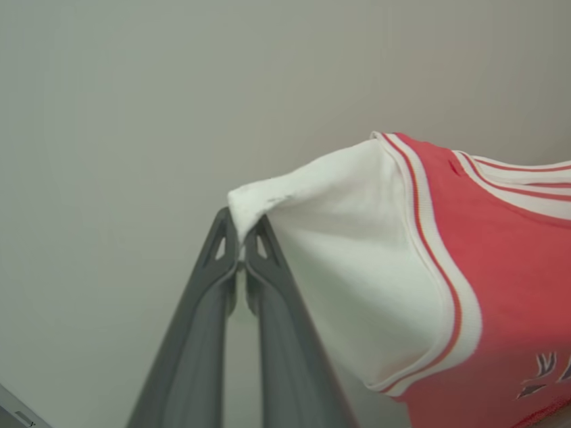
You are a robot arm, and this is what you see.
Between the spot at pixel (36, 144) and the pale wall at pixel (65, 98), what's the distance?
=> 0.049 meters.
How much extra depth does the spot at pixel (39, 410) have over the pale wall at pixel (65, 98)?
=> 0.065 meters.
Which is at less depth: the spot at pixel (36, 144) or the spot at pixel (388, 38)?
=> The spot at pixel (36, 144).
Could you estimate how far the spot at pixel (334, 19) is from the camera?
=> 0.306 meters.
